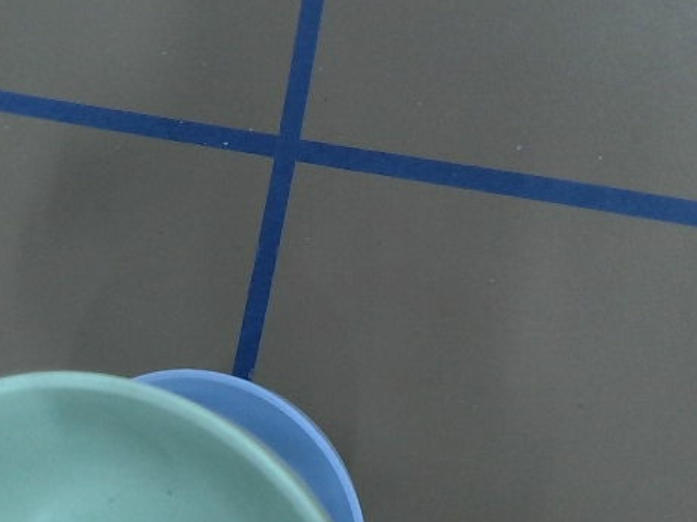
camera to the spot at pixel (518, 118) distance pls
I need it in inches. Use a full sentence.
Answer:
Measured from the camera, the spot at pixel (518, 118) is 11.6 in away.
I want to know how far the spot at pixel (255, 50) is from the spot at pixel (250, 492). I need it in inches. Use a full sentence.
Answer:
The segment joining the spot at pixel (255, 50) and the spot at pixel (250, 492) has a length of 8.1 in.
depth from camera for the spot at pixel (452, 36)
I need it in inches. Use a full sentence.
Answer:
Relative to the camera, the spot at pixel (452, 36) sits at a depth of 11.8 in.
